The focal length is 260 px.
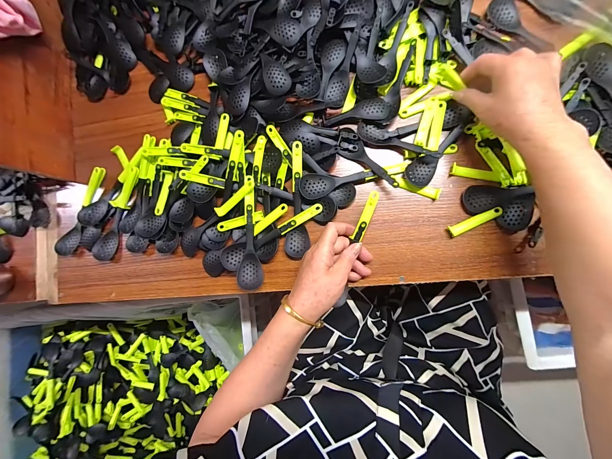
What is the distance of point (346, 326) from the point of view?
46.4 centimetres

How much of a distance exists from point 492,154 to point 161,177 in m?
0.527

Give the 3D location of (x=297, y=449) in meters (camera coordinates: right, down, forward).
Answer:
(-0.008, 0.192, 0.228)

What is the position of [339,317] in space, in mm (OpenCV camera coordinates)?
(59, 157, 464)

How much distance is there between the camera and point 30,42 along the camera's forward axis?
46.3 centimetres

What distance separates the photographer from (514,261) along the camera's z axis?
365 millimetres

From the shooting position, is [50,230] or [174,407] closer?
[50,230]

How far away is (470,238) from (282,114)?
0.351 meters

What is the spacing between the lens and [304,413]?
25.2 centimetres

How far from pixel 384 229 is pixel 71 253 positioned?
0.562 meters

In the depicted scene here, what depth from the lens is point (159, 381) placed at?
746mm

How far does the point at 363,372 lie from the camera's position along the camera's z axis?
0.396m

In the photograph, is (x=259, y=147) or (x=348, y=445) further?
(x=259, y=147)

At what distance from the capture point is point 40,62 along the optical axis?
47.7 cm

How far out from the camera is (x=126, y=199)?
468 millimetres

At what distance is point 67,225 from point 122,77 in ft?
0.998

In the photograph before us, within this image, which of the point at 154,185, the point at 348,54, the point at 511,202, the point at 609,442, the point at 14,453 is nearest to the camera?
the point at 609,442

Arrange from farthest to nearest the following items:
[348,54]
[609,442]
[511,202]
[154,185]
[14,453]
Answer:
[14,453]
[154,185]
[348,54]
[511,202]
[609,442]

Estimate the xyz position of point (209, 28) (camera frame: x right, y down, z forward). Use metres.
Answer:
(-0.171, -0.356, 0.463)

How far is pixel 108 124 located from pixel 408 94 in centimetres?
53.2

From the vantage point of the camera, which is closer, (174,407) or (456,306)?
(456,306)

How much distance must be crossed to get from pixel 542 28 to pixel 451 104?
0.181 meters

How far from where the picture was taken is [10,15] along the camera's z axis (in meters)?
0.407
